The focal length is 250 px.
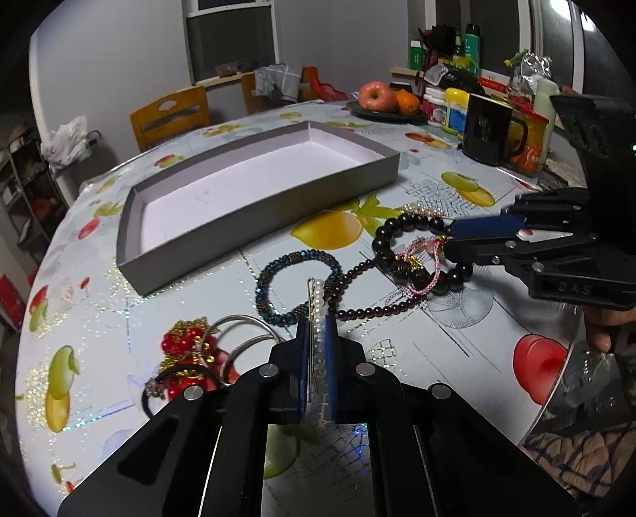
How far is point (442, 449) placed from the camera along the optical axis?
0.045 meters

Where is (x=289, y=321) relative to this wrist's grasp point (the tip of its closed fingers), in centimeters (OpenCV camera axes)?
(-1.8, 0.2, 1.7)

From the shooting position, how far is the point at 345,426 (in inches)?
4.02

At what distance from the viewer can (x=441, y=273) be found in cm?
14.9

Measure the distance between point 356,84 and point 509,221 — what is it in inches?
56.99

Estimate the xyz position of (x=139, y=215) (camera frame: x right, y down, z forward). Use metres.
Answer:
(-0.229, -0.060, 0.248)

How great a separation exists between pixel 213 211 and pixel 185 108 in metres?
1.113

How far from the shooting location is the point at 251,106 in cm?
105.0

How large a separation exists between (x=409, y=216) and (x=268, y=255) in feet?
0.404

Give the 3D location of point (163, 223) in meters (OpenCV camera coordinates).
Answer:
(-0.176, -0.045, 0.234)

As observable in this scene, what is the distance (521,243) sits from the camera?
0.341ft

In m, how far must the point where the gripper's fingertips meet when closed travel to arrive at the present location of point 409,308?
0.062

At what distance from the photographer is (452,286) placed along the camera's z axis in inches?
5.92

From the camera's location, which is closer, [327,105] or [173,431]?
[173,431]

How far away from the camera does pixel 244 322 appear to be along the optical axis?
150 millimetres

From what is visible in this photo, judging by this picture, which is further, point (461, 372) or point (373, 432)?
point (461, 372)

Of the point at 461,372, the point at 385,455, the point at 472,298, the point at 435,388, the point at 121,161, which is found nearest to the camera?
the point at 385,455

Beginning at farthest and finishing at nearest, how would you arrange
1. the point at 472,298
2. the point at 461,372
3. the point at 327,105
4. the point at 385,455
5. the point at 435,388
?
1. the point at 327,105
2. the point at 472,298
3. the point at 461,372
4. the point at 435,388
5. the point at 385,455

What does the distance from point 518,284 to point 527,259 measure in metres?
0.079

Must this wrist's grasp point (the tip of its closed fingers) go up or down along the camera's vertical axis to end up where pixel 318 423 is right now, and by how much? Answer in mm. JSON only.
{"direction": "down", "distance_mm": 46}

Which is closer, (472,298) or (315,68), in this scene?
(472,298)

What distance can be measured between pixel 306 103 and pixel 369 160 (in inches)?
20.75

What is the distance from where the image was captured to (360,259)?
0.599 ft

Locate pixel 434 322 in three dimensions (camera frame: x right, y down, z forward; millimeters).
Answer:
(73, 38, 140)

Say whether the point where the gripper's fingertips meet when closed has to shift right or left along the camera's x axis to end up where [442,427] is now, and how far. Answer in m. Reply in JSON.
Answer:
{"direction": "right", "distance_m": 0.035}

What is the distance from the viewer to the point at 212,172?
0.311 m

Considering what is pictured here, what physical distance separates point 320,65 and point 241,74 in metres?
0.517
